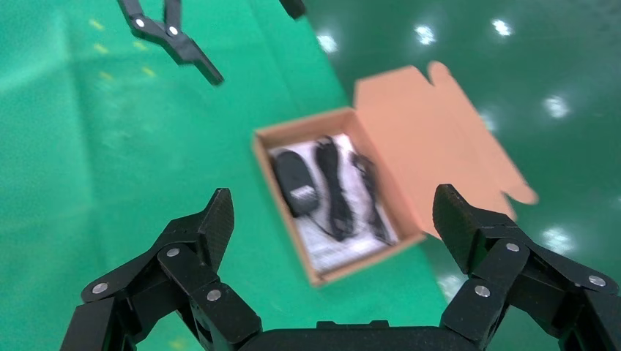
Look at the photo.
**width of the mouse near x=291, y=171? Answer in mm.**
54 mm

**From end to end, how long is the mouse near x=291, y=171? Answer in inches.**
4.4 in

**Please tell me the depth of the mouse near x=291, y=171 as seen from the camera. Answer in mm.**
509 mm

